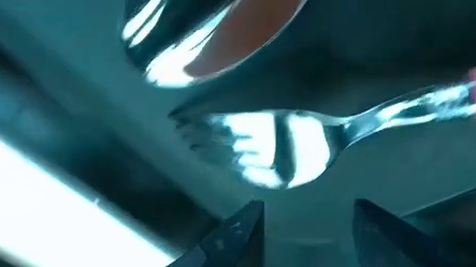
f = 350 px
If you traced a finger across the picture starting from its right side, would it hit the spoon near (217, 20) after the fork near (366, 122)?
Yes.
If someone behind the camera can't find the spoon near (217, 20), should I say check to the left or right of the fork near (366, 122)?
Left.
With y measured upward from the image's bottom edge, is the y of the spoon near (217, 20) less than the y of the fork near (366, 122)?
No.
